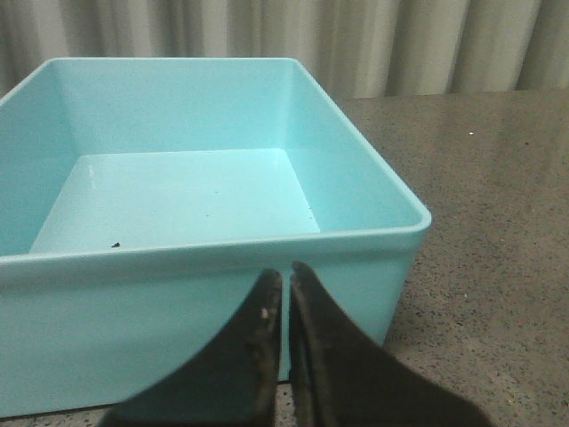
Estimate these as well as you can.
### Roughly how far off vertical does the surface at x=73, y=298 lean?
3°.

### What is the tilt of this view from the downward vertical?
58°.

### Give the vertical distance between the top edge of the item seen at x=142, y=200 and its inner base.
10 cm.

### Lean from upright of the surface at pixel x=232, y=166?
90°.

